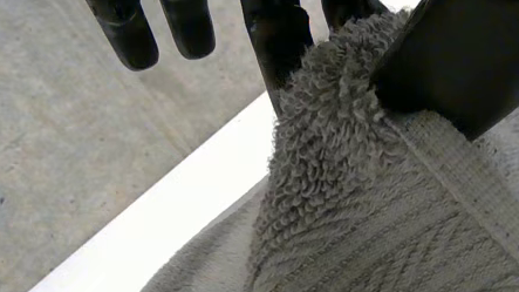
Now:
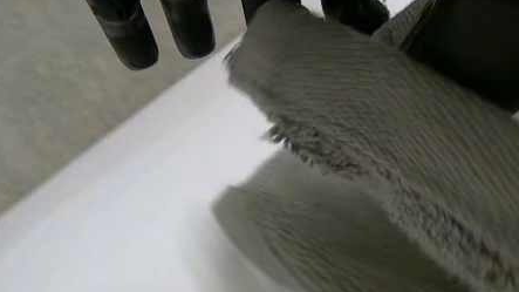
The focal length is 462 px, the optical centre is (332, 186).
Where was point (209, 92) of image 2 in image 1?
out of view
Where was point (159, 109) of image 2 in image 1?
out of view
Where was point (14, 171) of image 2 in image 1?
out of view
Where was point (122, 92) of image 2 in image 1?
out of view
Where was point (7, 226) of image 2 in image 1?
out of view
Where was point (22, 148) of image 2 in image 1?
out of view
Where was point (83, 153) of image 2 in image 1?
out of view
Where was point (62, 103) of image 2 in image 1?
out of view
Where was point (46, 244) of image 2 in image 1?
out of view
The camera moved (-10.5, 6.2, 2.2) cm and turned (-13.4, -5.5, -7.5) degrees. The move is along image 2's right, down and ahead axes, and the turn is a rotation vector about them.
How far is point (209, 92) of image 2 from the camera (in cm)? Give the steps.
In image 1: out of view, so can't triangulate
Depth by eye ~ 49.7 cm
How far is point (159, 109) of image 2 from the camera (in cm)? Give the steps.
In image 1: out of view, so can't triangulate
Depth by eye ~ 52.8 cm
